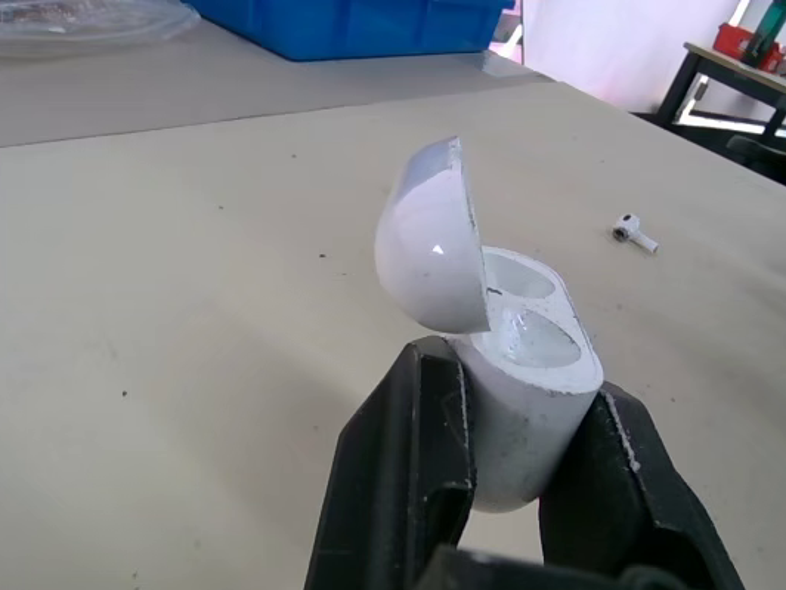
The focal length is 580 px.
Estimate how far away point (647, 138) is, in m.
0.609
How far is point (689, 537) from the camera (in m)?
0.062
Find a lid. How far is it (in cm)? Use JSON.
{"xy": [429, 255], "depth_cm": 6.6}
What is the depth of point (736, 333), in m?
0.281
